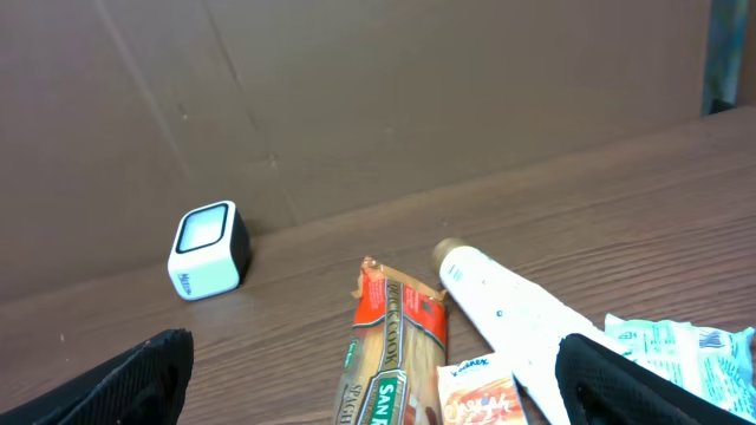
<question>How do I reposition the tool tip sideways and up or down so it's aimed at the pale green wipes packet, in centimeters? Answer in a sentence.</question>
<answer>The sideways and vertical offset from the gripper's axis to the pale green wipes packet is 20.4 cm right and 11.2 cm down.</answer>
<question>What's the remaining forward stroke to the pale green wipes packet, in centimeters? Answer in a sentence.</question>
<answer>The forward distance from the fingertips along the approach axis to the pale green wipes packet is 11.0 cm.</answer>
